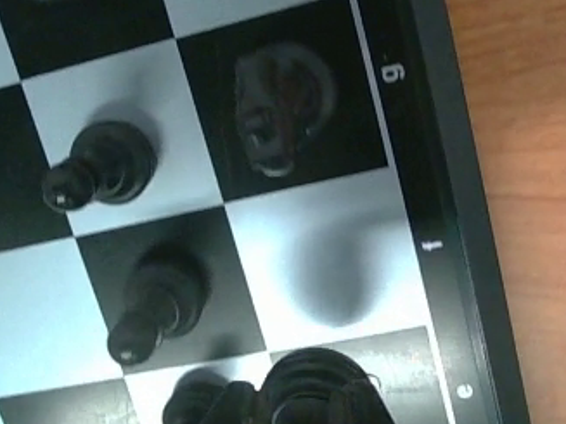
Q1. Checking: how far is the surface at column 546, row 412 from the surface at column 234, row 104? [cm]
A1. The distance is about 9.7 cm.

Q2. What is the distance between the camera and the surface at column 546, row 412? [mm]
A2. 151 mm or so.

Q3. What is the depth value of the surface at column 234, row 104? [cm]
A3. Looks like 12.2 cm.

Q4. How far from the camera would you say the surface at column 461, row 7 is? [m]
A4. About 0.127 m.

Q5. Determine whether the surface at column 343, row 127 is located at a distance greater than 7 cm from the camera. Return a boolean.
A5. true

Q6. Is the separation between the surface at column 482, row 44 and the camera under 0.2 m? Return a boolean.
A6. true

